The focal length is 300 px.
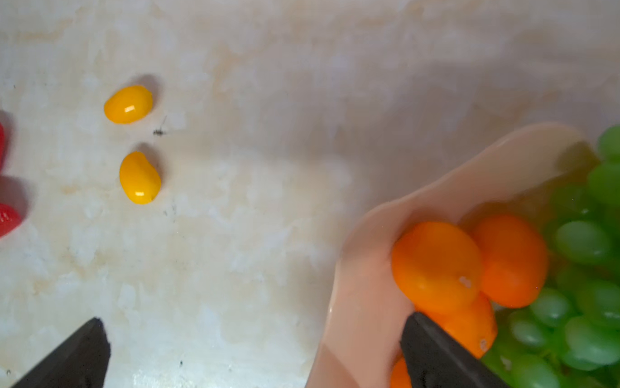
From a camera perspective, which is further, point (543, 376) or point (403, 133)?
point (403, 133)

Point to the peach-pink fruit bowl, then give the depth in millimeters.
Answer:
(365,275), 181 millimeters

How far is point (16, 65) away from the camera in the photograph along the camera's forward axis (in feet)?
0.719

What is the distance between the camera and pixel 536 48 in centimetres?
23.8

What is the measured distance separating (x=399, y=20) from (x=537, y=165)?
13.2cm

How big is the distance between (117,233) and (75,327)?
0.240 feet

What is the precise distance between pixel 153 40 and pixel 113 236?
0.153 meters

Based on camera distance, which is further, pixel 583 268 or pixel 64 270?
pixel 64 270

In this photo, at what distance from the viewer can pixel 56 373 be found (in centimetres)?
6.5

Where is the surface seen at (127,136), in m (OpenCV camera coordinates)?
(-0.148, -0.043, 0.222)

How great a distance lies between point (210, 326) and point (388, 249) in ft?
0.442

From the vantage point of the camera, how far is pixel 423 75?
234 millimetres

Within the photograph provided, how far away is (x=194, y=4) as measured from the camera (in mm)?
229

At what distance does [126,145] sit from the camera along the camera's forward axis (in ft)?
0.726

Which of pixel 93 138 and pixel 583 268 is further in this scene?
pixel 93 138

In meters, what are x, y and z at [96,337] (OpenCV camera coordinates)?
(-0.061, 0.038, 0.081)

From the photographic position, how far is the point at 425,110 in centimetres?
23.3

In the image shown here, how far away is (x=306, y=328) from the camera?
0.731 feet
